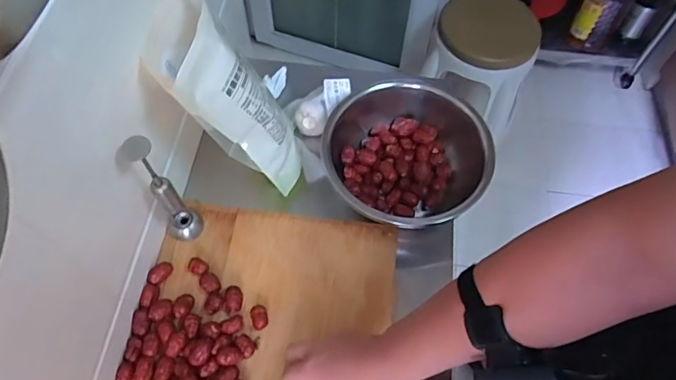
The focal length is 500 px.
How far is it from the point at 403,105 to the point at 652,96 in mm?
1557

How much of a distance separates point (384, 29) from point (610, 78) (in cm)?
89.5

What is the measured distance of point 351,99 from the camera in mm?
734

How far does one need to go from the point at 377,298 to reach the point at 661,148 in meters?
1.70

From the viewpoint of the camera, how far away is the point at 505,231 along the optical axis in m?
1.51

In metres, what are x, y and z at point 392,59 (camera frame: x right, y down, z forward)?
(0.198, -0.477, 1.828)

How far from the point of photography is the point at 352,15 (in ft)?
5.68

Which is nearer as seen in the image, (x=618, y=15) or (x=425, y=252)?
(x=425, y=252)

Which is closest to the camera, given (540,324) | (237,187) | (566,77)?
(540,324)

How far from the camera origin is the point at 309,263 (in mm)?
666

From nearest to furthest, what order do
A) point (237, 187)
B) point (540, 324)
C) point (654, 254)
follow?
1. point (654, 254)
2. point (540, 324)
3. point (237, 187)

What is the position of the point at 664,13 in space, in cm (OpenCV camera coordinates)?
(108.1, -58.6, 166.3)

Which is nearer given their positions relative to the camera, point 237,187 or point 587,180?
point 237,187

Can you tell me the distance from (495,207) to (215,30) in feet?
3.86

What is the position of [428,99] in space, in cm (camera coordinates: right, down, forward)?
(13.4, -13.6, 74.7)

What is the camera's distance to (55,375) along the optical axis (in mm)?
597

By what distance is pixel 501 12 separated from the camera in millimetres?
1388

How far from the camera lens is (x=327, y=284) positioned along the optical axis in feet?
2.17

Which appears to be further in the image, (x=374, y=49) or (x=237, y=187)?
(x=374, y=49)

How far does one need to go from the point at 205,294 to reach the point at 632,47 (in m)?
1.84

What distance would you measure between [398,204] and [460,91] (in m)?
0.84

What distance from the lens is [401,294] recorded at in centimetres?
74.7

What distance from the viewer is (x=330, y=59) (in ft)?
6.27
